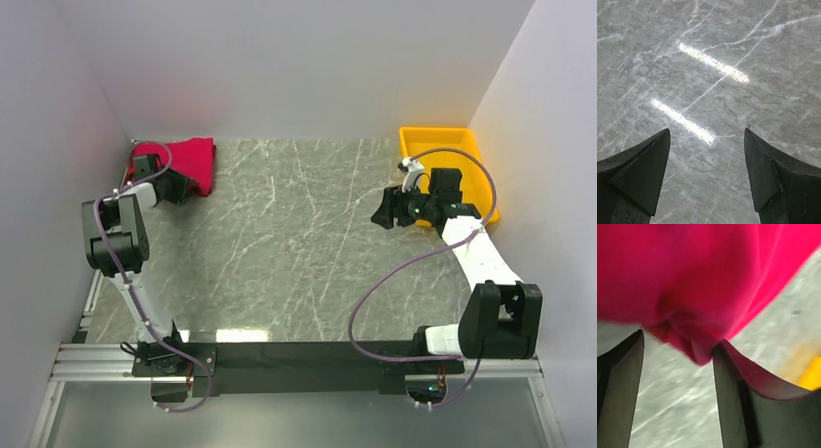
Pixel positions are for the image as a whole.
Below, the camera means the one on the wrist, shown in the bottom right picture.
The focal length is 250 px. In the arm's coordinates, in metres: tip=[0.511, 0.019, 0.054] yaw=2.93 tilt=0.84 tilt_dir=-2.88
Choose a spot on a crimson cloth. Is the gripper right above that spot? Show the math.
Crimson cloth: pixel (676, 238)
Where the gripper would land: (670, 333)
Gap right in the picture ≈ 0.004 m
Gap up in the picture ≈ 0.059 m
Picture right, in the arm's axes = (cos(yaw), sin(yaw)) = (cos(2.93), sin(2.93)) = (-0.978, 0.210)
Picture up, in the arm's axes = (-sin(yaw), cos(yaw)) = (-0.210, -0.978)
Move = gap right * picture right + gap up * picture up = 0.004 * (-0.978, 0.210) + 0.059 * (-0.210, -0.978) = (-0.016, -0.057) m
New position = tip + move = (0.511, 0.019) + (-0.016, -0.057) = (0.495, -0.038) m
Length of the move = sqrt((-0.016)^2 + (-0.057)^2) = 0.059 m
Lined up (within 0.02 m)? 0.059 >= 0.02, so no
